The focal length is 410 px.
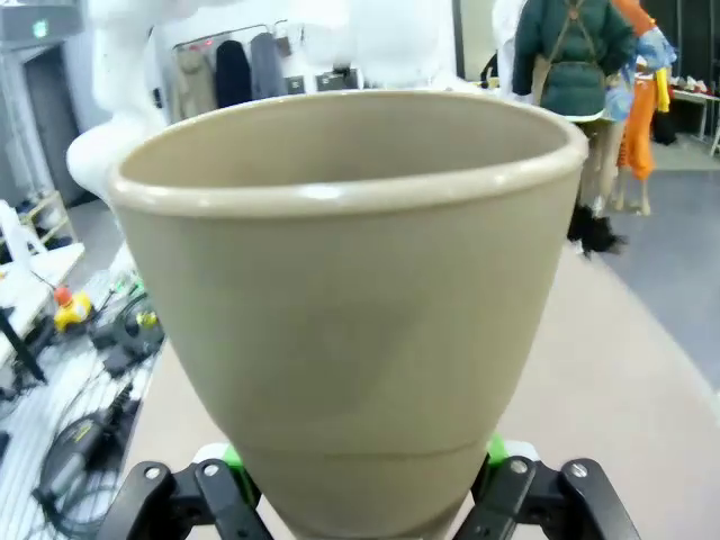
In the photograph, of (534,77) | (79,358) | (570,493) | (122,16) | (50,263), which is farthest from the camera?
(534,77)

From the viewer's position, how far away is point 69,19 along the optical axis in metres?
2.539

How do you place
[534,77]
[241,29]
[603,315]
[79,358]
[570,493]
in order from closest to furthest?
[570,493] < [603,315] < [79,358] < [534,77] < [241,29]

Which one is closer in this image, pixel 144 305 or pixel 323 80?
pixel 144 305

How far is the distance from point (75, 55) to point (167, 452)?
167.41 inches

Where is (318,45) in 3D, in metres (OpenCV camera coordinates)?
(-0.046, -0.254, 0.379)

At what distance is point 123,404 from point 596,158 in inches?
88.80

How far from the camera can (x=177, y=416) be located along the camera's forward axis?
0.385m

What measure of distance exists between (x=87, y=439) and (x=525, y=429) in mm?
576

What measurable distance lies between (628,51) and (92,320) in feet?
7.171

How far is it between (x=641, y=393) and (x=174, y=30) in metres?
4.199

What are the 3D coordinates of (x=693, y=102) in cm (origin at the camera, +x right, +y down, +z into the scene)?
(408.6, -225.5, 343.2)

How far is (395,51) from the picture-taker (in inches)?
13.98

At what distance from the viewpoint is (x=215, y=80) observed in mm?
3352

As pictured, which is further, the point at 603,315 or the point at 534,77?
the point at 534,77

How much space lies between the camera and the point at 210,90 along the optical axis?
133.80 inches

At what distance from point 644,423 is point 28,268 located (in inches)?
44.66

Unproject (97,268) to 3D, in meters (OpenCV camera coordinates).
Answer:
(-2.031, -0.135, 2.672)

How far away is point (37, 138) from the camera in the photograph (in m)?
3.273

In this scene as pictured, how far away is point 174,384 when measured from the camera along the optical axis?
0.425 metres

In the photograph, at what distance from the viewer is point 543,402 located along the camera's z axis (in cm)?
35.3

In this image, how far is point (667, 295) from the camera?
167.1cm

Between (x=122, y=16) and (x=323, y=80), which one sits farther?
(x=323, y=80)
